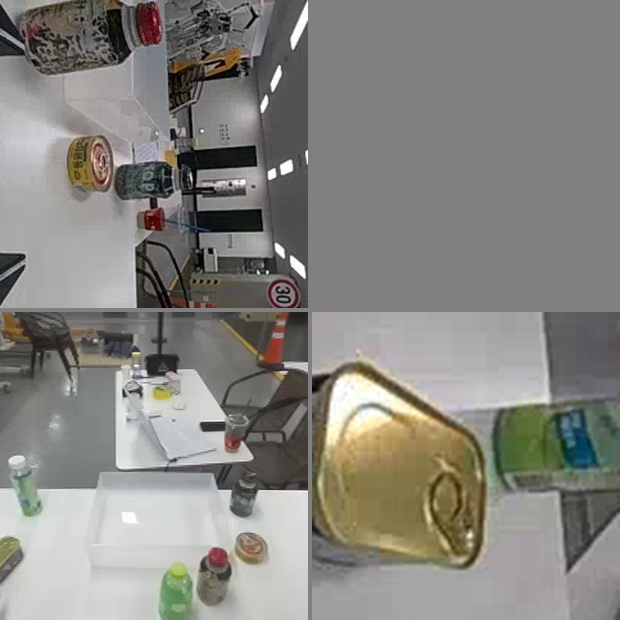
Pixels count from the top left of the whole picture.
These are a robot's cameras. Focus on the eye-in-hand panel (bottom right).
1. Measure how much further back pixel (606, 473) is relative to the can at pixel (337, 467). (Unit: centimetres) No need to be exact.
roughly 18 centimetres
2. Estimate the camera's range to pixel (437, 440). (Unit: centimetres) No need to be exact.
roughly 25 centimetres
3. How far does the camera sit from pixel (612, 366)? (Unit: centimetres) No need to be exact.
roughly 425 centimetres
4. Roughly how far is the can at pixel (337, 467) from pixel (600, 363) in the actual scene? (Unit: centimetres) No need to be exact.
roughly 398 centimetres
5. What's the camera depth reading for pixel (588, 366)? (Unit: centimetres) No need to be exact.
roughly 382 centimetres
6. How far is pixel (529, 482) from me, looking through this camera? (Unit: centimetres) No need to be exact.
roughly 40 centimetres
